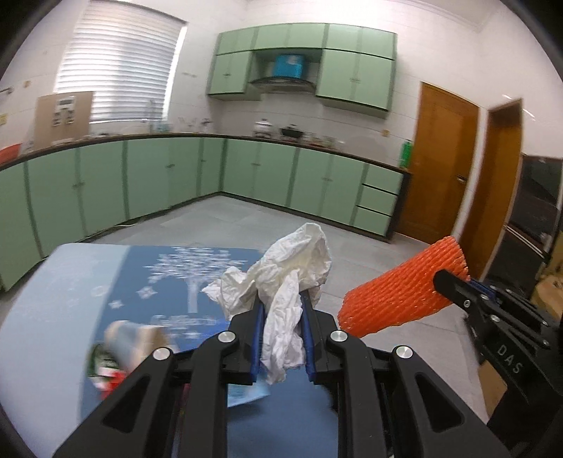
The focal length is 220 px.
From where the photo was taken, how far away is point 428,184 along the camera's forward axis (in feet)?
6.790

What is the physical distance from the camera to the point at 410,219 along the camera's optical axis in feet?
7.533

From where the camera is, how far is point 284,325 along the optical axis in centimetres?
8.7

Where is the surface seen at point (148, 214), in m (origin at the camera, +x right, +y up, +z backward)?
(-1.205, 0.228, -1.670)

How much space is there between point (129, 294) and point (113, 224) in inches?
59.92

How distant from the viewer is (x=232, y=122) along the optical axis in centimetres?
272.1

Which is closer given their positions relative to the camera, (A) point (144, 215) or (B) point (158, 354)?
(B) point (158, 354)

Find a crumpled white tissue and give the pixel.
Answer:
(285, 278)

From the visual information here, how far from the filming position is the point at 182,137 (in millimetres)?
1716

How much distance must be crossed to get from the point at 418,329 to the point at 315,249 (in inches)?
48.75

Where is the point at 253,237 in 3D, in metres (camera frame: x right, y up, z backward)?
(-0.227, 0.016, -1.701)

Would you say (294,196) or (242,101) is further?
(242,101)

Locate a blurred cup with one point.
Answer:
(130,341)

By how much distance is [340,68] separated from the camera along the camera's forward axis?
64.40 inches

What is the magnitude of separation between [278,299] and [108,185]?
69.50 inches

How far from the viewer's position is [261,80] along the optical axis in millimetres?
1973

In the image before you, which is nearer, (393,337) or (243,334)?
(243,334)

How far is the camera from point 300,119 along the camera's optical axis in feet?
7.790

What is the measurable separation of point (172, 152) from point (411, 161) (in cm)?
254.6

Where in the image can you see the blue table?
[46, 317]
